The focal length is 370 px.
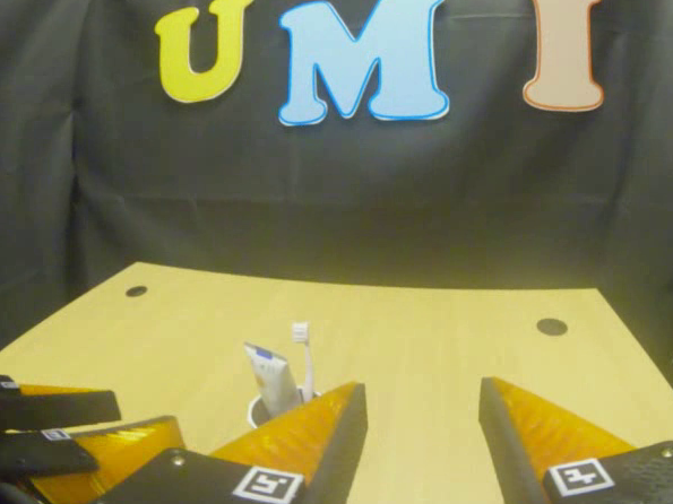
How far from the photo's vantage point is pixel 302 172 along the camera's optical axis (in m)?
0.707

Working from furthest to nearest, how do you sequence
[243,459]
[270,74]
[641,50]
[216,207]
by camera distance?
[216,207] > [270,74] > [641,50] > [243,459]

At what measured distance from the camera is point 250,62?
666mm

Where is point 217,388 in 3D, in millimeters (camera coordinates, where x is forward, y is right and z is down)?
(410, -156, 191)

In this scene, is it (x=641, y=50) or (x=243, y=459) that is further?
(x=641, y=50)

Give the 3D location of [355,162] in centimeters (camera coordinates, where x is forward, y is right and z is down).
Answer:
(65.4, 3.2, -18.8)

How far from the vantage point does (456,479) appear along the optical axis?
25.5cm

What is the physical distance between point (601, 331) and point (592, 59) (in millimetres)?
523

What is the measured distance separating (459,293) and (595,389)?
32.6 centimetres

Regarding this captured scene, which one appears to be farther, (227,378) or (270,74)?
(270,74)

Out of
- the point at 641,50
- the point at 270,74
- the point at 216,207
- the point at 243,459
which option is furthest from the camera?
the point at 216,207

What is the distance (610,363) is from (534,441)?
436 mm

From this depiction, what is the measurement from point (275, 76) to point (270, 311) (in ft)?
1.693

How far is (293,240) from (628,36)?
2.640 feet

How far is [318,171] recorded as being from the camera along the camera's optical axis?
0.693 metres

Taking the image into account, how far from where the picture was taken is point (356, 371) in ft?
1.424

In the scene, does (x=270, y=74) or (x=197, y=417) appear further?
(x=270, y=74)

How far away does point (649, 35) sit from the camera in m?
0.337

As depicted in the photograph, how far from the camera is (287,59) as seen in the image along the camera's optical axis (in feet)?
2.085

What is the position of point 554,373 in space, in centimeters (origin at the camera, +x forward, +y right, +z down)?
(37.9, 26.8, 18.4)

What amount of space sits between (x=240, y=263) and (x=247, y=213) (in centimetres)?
14.2

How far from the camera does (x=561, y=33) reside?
41.0 cm

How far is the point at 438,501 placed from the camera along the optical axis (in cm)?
23.4
